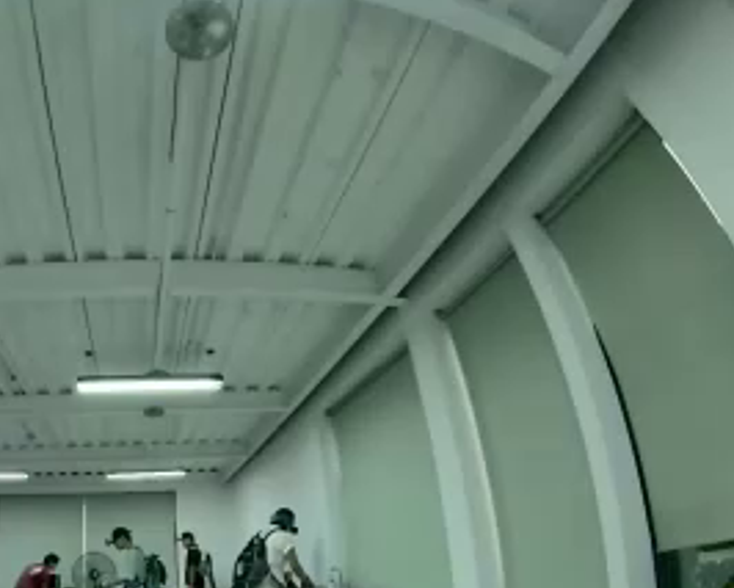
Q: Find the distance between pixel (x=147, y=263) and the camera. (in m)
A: 2.300 m
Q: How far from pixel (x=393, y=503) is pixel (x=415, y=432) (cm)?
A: 58.7 cm
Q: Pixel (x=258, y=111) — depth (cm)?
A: 190.1 cm
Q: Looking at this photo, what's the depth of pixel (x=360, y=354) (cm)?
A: 354.2 cm
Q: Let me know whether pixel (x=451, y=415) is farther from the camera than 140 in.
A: no
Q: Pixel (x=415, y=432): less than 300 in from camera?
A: yes
